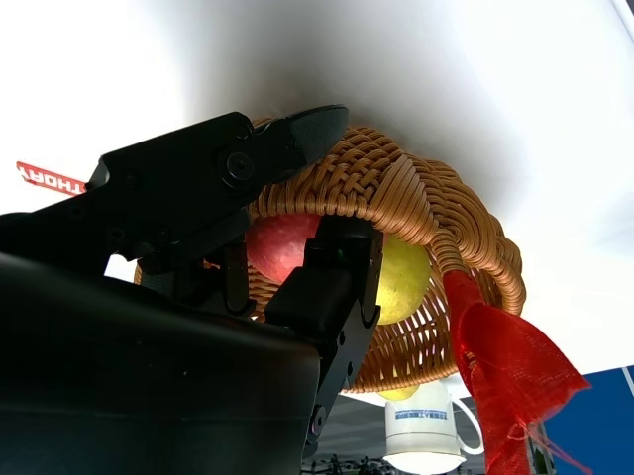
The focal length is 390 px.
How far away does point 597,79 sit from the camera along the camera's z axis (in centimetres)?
17.7

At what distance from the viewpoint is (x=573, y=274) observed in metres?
0.326

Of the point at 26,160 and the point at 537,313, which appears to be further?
the point at 537,313

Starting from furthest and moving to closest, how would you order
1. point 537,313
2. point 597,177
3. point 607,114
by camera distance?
point 537,313, point 597,177, point 607,114

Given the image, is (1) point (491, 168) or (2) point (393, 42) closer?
(2) point (393, 42)

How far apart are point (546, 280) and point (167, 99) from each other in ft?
1.075

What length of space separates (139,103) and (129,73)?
0.060 ft

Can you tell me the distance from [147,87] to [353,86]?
0.106m

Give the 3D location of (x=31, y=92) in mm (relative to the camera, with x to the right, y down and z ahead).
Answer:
(-154, -79, 206)

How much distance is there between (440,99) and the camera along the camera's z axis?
19.6 cm

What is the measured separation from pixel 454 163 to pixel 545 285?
0.616 feet

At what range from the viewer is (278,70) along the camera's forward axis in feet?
0.621

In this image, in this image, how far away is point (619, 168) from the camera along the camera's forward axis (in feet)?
0.727

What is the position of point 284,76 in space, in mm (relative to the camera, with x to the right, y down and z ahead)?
(-17, -81, 192)

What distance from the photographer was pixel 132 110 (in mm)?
214

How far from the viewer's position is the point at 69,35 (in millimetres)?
179

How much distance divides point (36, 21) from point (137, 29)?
0.149 ft

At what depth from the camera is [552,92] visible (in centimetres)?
18.5

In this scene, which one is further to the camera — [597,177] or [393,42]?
[597,177]

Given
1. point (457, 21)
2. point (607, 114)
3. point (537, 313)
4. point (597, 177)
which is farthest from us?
point (537, 313)

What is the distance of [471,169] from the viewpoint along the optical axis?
0.773ft

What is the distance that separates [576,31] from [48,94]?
0.841 ft

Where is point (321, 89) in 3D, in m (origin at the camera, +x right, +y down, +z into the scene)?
(0.001, -0.076, 0.197)
